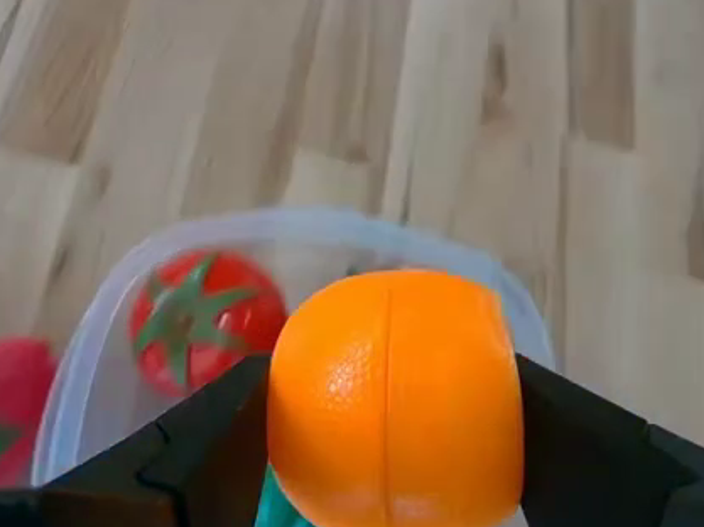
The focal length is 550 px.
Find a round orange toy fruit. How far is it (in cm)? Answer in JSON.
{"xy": [394, 380], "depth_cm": 8.5}
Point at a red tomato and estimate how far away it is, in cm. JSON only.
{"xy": [210, 315], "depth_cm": 17.6}
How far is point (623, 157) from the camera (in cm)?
29.0
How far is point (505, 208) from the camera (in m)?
0.269
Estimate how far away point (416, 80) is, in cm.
27.7
